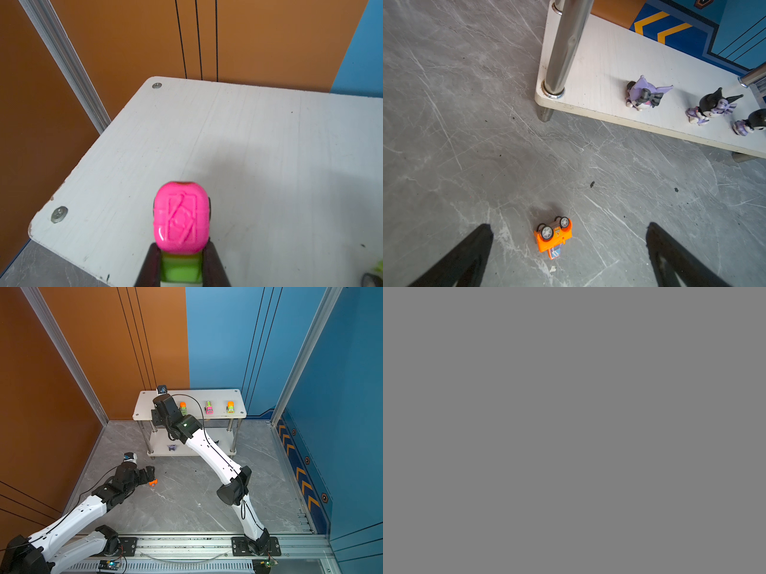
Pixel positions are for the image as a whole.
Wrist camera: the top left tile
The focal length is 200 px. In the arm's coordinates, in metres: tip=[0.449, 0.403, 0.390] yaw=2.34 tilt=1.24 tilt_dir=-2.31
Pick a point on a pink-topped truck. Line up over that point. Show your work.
Pink-topped truck: pixel (181, 217)
Spot straight below the gripper: (179, 252)
Gap right in the image ~ 0.006 m
Gap up in the image ~ 0.003 m
Image right, in the arm's axes = (cos(yaw), sin(yaw)) = (cos(2.34), sin(2.34)) = (-0.696, 0.718)
Image up, in the arm's axes = (-sin(yaw), cos(yaw)) = (-0.718, -0.696)
Move = gap right * image right + gap up * image up = 0.006 * (-0.696, 0.718) + 0.003 * (-0.718, -0.696) = (-0.006, 0.002) m
New position = tip + move = (0.449, 0.403) + (-0.006, 0.002) = (0.443, 0.405) m
Length of the move = sqrt((-0.006)**2 + 0.002**2) = 0.006 m
Already lined up (within 0.02 m)? 0.006 < 0.02, so yes
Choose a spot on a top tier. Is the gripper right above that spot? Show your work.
Top tier: pixel (273, 151)
Spot straight below the gripper: (179, 252)
Gap right in the image ~ 0.070 m
Gap up in the image ~ 0.070 m
Image right, in the arm's axes = (cos(yaw), sin(yaw)) = (cos(2.34), sin(2.34)) = (-0.696, 0.718)
Image up, in the arm's axes = (-sin(yaw), cos(yaw)) = (-0.718, -0.696)
Move = gap right * image right + gap up * image up = 0.070 * (-0.696, 0.718) + 0.070 * (-0.718, -0.696) = (-0.099, 0.002) m
New position = tip + move = (0.449, 0.403) + (-0.099, 0.002) = (0.350, 0.405) m
Length of the move = sqrt((-0.099)**2 + 0.002**2) = 0.099 m
Lined up (within 0.02 m)? 0.099 >= 0.02, so no
